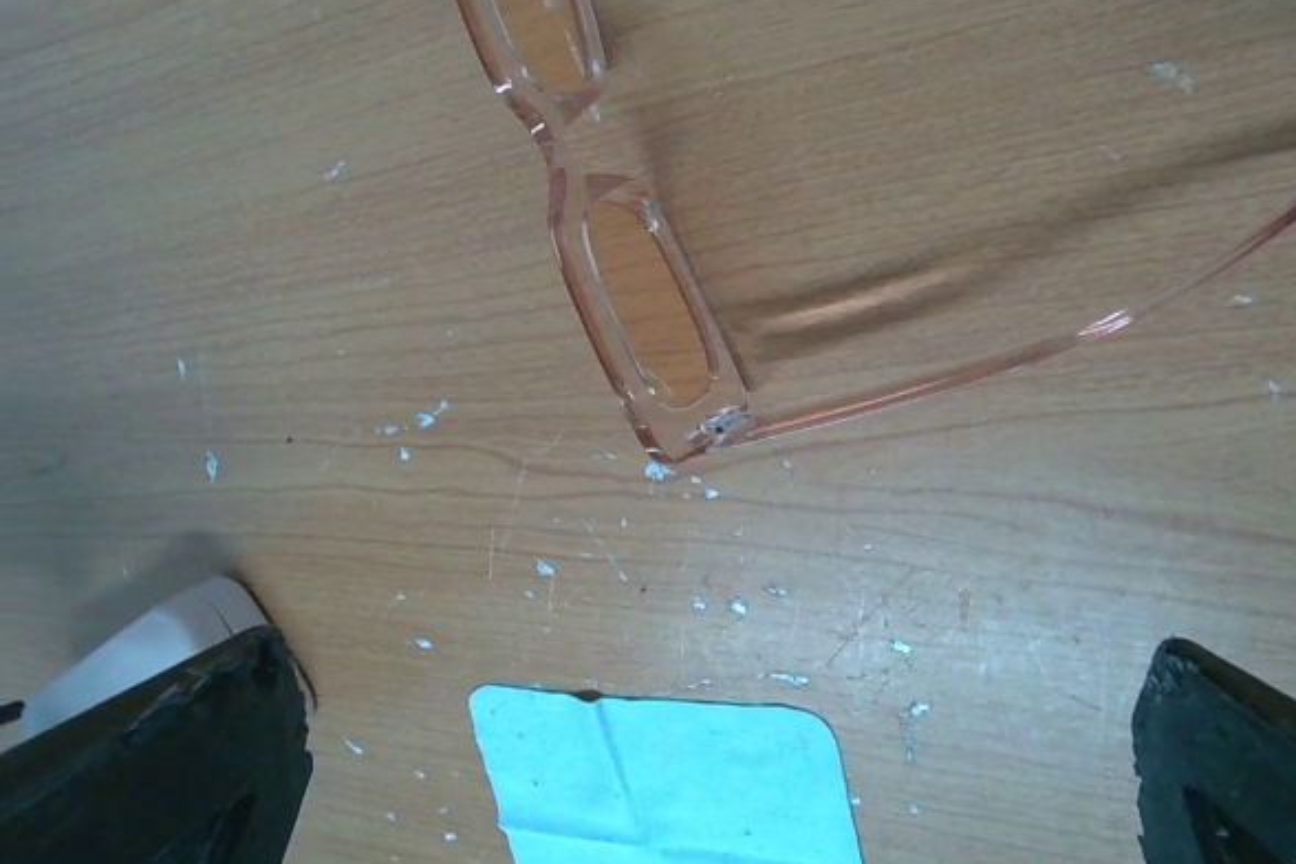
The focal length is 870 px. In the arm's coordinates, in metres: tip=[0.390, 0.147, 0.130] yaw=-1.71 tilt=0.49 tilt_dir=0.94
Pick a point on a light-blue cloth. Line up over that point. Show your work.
Light-blue cloth: pixel (633, 801)
Where the gripper would land: (941, 391)
Gap right in the picture: about -0.090 m
Gap up in the picture: about -0.148 m
Picture right, in the arm's axes = (cos(yaw), sin(yaw)) = (cos(-1.71), sin(-1.71)) = (-0.139, -0.990)
Picture up, in the arm's axes = (-sin(yaw), cos(yaw)) = (0.990, -0.139)
Move = gap right * picture right + gap up * picture up = -0.090 * (-0.139, -0.990) + (-0.148) * (0.990, -0.139) = (-0.134, 0.110) m
Target = tip + move = (0.390, 0.147) + (-0.134, 0.110) = (0.256, 0.257) m
Distance to move = sqrt((-0.134)^2 + 0.110^2) = 0.173 m
Lined up already (within 0.02 m)? 0.173 >= 0.02, so no
